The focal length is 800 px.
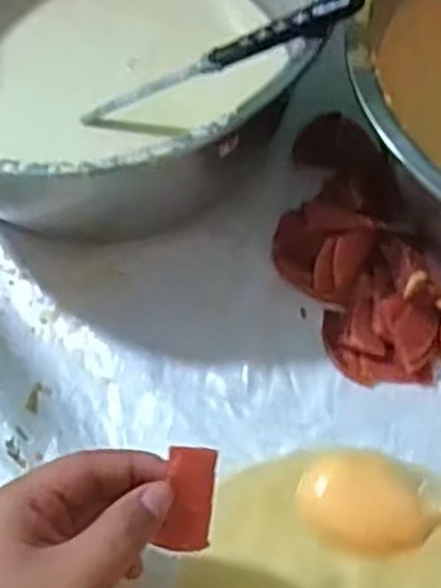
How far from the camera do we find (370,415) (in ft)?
1.51

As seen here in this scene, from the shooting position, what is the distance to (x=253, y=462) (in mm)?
448

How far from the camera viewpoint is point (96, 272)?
52.3cm

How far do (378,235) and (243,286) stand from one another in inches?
3.49

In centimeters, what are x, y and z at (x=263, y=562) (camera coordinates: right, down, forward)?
(2.3, 14.1, 42.1)

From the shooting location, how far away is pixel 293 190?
54.4cm

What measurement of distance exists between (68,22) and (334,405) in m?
0.34

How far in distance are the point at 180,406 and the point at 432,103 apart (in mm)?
247

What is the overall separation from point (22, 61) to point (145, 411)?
0.921 feet

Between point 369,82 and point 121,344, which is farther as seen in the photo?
point 121,344

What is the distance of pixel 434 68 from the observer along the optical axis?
1.726ft

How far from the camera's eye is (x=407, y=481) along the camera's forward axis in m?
0.34

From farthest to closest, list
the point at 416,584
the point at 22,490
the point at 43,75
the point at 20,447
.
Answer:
the point at 43,75, the point at 20,447, the point at 416,584, the point at 22,490

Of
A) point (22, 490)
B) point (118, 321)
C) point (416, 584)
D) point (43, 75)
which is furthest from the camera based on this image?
point (43, 75)

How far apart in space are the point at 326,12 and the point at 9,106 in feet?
0.78

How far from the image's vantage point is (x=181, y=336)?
49.3cm

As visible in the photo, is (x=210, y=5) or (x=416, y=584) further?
(x=210, y=5)

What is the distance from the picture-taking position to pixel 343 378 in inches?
18.64

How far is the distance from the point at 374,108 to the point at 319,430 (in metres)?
0.18

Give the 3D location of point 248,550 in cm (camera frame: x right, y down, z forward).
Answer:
(1.5, 13.6, 42.5)

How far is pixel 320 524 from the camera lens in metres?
0.35

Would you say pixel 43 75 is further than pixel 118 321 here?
Yes

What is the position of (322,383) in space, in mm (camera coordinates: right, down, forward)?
(60, 53, 472)
